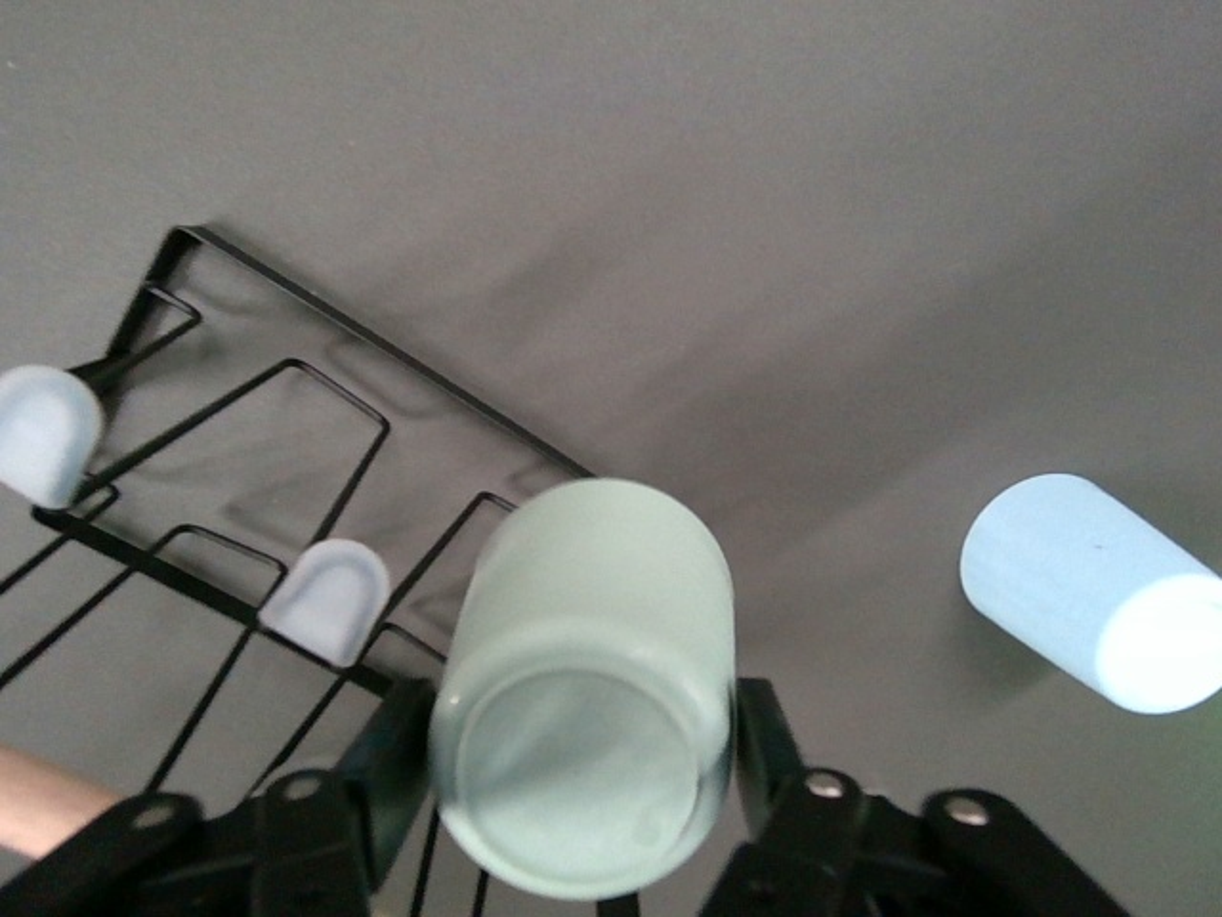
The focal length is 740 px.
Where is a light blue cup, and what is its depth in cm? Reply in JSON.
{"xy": [1100, 595], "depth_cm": 26.4}
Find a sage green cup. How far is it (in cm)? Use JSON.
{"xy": [583, 725], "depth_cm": 12.7}
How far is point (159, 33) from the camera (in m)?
0.246
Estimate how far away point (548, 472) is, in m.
0.305
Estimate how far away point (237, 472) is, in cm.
29.3
